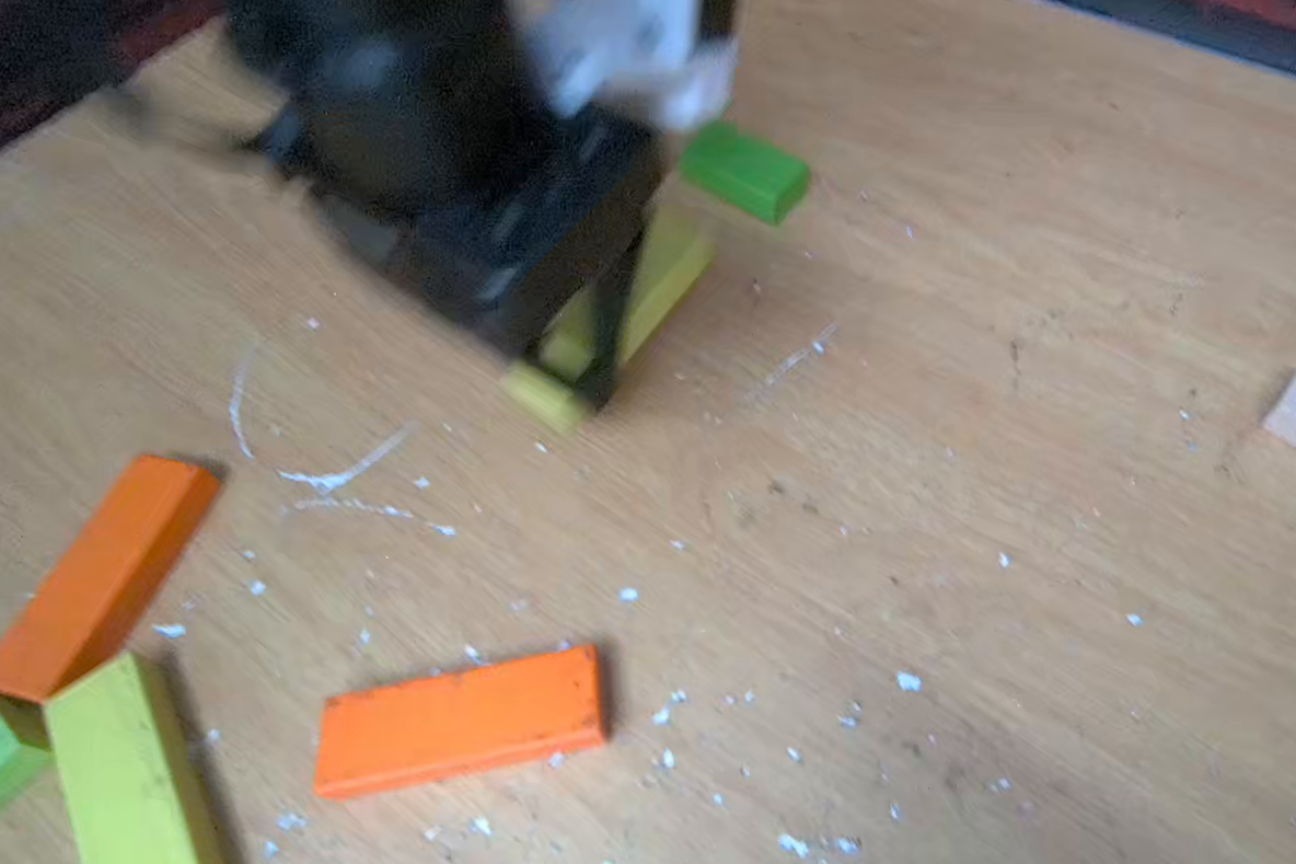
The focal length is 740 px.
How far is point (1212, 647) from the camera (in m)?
0.251
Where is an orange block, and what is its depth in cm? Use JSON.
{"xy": [68, 634], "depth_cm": 25.1}
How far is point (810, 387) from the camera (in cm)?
30.7
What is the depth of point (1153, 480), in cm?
28.3
